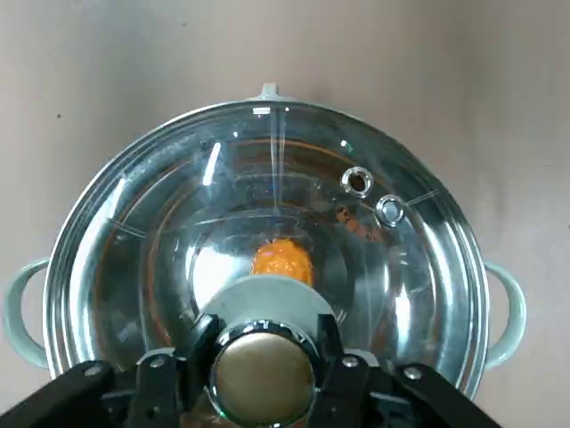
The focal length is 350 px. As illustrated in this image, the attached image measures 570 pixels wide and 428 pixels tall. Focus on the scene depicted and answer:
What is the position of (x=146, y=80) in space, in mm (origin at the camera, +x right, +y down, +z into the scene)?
(-126, -124, 309)

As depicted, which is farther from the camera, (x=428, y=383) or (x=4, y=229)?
(x=4, y=229)

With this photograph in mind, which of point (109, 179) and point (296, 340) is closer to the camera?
point (296, 340)

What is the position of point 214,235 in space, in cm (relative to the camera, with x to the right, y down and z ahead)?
(-4.2, 1.0, 20.2)

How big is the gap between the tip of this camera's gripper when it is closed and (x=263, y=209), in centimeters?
7.1

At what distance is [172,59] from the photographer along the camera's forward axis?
30.8cm

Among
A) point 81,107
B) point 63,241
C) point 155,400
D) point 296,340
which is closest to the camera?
point 155,400

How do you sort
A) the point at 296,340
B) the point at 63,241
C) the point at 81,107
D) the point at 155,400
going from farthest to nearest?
the point at 81,107 → the point at 63,241 → the point at 296,340 → the point at 155,400

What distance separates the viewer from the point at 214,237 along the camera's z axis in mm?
202

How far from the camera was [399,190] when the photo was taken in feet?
0.589

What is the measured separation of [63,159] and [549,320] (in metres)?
0.483

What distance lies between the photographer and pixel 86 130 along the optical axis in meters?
0.312

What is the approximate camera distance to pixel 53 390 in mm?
92

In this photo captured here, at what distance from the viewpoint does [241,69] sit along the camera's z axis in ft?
1.016

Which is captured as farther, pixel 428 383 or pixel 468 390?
pixel 468 390

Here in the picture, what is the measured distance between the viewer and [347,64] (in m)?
0.311

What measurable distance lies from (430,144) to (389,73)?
7.5cm

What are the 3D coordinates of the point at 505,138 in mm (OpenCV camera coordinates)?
(203, -74, 318)

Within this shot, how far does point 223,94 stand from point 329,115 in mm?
169

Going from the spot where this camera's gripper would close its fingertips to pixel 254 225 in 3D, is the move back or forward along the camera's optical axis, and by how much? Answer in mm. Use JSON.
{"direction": "forward", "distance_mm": 47}

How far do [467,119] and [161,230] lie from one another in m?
0.283

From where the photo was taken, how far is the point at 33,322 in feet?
1.053

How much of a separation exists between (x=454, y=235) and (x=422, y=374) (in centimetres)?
9.4

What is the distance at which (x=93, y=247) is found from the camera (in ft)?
0.588

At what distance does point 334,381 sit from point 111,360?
0.482 feet

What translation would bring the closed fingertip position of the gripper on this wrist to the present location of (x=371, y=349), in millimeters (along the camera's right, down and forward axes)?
(56, 22, 37)

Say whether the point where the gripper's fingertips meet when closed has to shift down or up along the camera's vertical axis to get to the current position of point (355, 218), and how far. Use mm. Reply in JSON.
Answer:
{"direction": "up", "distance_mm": 51}
